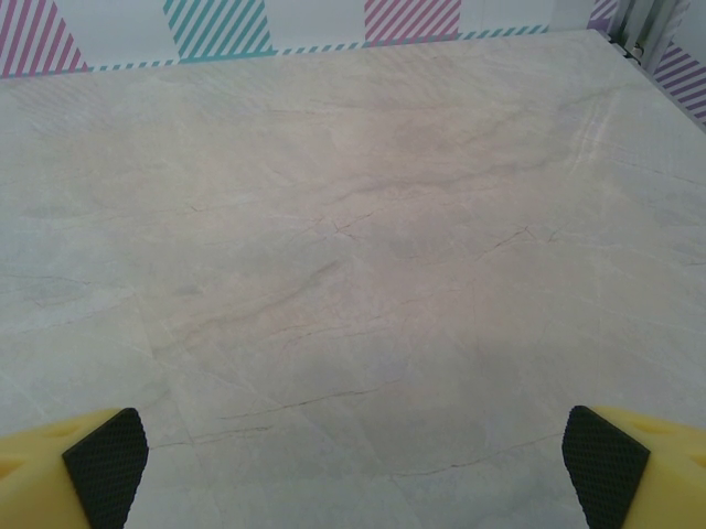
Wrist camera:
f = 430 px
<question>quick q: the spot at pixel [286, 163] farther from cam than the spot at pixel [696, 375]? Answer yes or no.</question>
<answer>yes</answer>
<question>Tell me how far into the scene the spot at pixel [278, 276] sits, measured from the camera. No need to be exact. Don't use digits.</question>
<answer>two hundred twenty millimetres</answer>
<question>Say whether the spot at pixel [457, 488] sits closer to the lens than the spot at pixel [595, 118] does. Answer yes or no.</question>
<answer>yes</answer>
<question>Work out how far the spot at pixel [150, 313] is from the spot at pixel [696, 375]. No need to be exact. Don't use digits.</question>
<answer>two hundred forty-one millimetres</answer>
